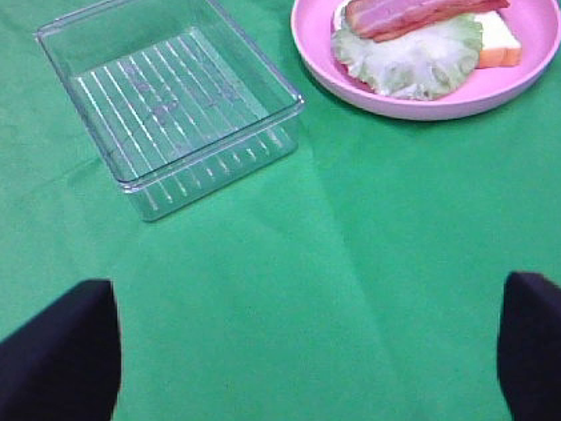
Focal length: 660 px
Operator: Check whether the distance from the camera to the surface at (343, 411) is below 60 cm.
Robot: yes
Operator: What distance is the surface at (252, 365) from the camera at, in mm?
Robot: about 383 mm
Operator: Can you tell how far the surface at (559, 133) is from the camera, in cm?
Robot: about 46.1 cm
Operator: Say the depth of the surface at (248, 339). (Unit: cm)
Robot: about 39.2 cm
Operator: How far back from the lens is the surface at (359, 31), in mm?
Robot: about 500 mm
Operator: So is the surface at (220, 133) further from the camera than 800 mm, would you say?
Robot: no
